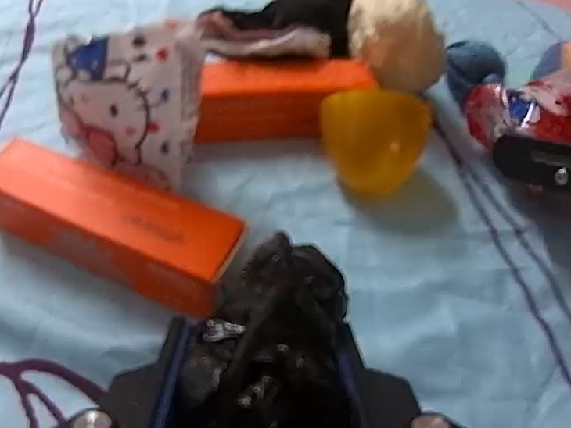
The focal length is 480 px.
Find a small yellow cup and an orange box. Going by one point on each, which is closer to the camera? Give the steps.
Small yellow cup: pixel (375, 133), depth ≈ 15.8 cm
Orange box: pixel (166, 247), depth ≈ 13.1 cm
Depths: 13.1 < 15.8
Answer: orange box
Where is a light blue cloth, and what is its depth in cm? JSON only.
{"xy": [523, 331], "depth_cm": 14.5}
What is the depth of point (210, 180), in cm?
17.9
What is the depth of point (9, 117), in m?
0.196
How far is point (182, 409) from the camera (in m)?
0.091
